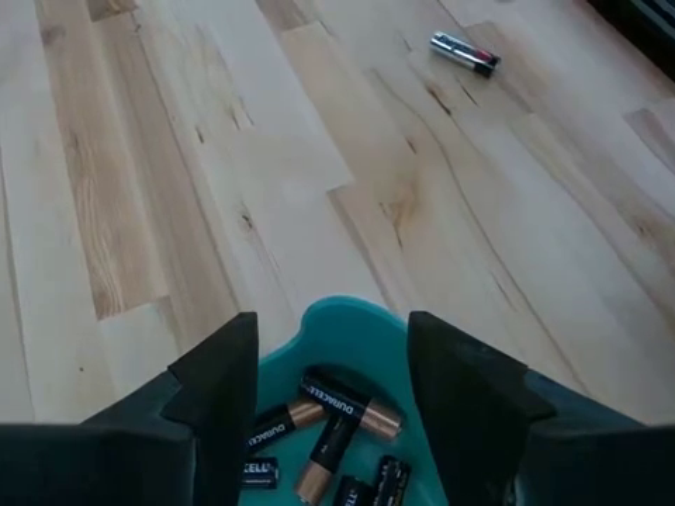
Q: Which way should the camera pan to bring the small silver battery at [453, 48] to the centre of the view, left or right?
A: right
Q: If I drag the small dark battery at [262, 468] straight toward the small silver battery at [453, 48], which way does it move in the image, left or right?
A: right
Q: Treating the image as a 2D array with row 0 at the bottom, is the small silver battery at [453, 48] in a lower-numbered row than the small dark battery at [262, 468]?
A: no
Q: A gripper starting at the camera moves straight at a fixed speed. Which of the small silver battery at [453, 48] or the small dark battery at [262, 468] takes more time to reach?
A: the small silver battery
Q: Suppose the wrist-camera picture is spun 180 degrees. Of the small silver battery at [453, 48] or the small dark battery at [262, 468], which ends up closer to the image's top?
A: the small dark battery
